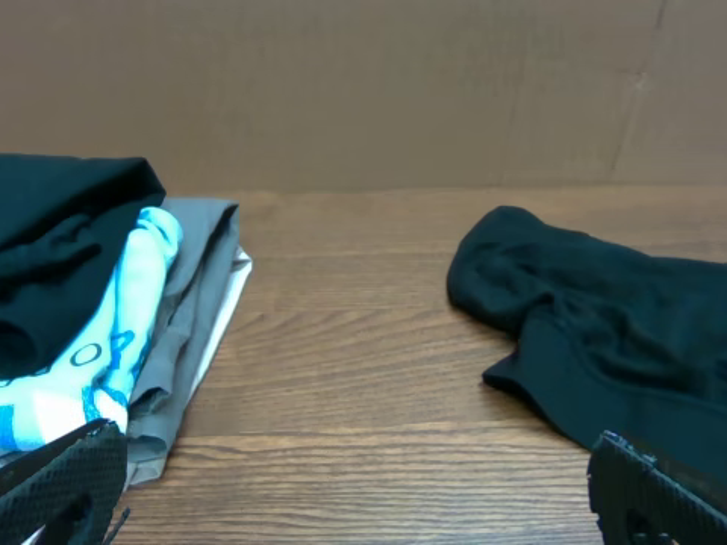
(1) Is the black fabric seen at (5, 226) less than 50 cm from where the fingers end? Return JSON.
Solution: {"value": true}
